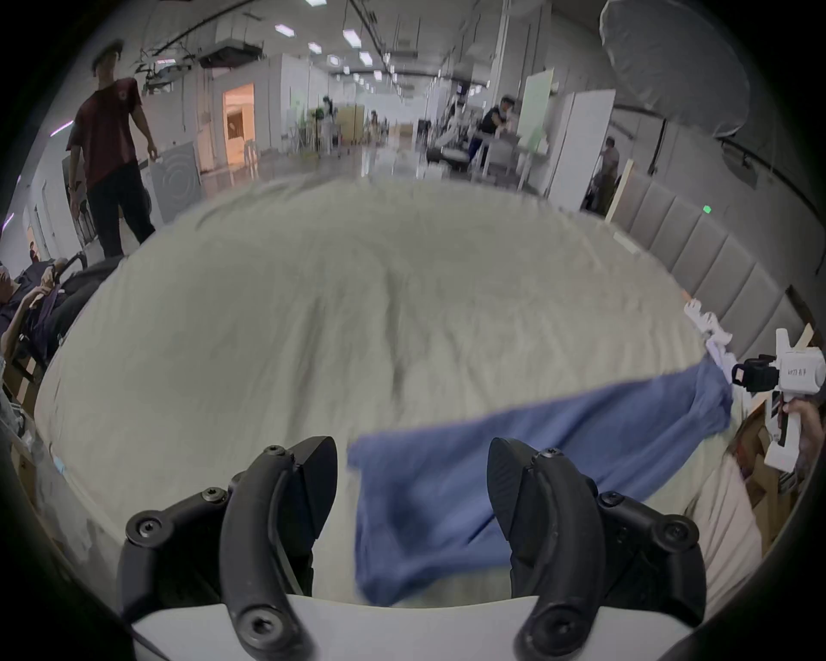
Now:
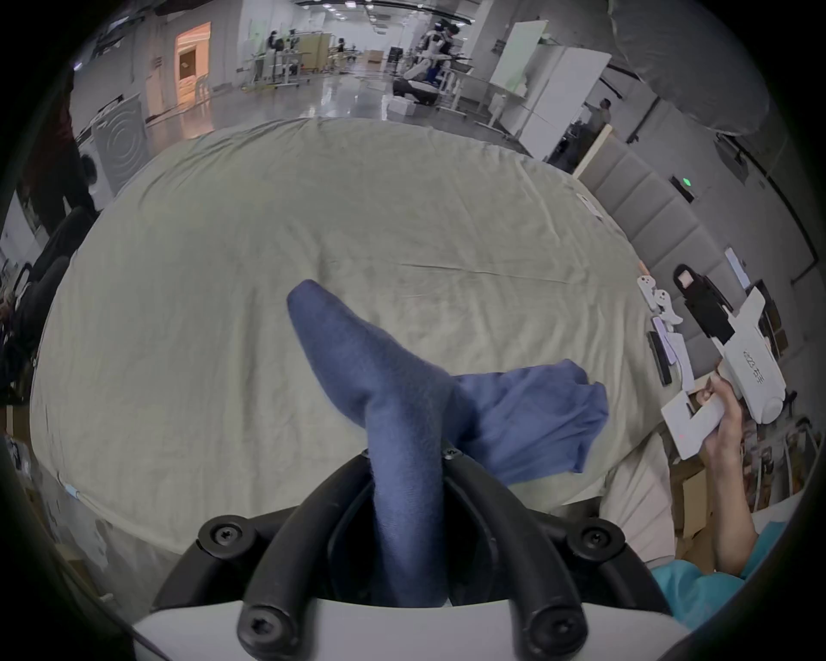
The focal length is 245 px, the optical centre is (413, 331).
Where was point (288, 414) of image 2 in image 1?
[347, 427]
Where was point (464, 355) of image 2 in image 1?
[547, 372]
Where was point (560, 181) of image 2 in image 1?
[596, 225]
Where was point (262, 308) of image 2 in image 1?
[325, 316]
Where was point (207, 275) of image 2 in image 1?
[265, 284]
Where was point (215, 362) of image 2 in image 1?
[263, 364]
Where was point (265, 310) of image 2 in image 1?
[328, 318]
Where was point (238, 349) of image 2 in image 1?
[293, 352]
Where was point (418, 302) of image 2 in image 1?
[492, 321]
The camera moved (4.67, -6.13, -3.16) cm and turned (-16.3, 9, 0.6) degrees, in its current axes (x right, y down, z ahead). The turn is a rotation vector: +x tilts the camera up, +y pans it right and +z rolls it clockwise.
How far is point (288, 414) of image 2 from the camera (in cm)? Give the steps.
In image 1: (347, 427)
Lens distortion: too large to triangulate
Depth ≈ 22.9 cm
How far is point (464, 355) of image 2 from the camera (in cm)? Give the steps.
In image 1: (547, 372)
Lens distortion: too large to triangulate
Depth ≈ 31.2 cm
